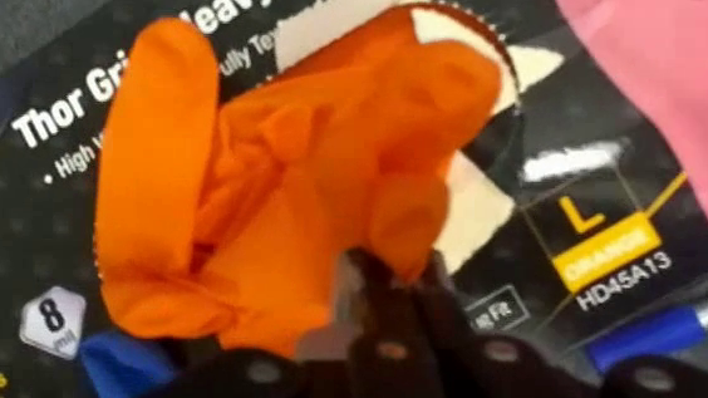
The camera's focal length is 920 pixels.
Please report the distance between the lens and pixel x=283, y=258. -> 18.2 cm
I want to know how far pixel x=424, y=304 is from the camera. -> 14.6 cm
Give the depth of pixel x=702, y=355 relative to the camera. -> 42.0 cm
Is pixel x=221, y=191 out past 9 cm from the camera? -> yes
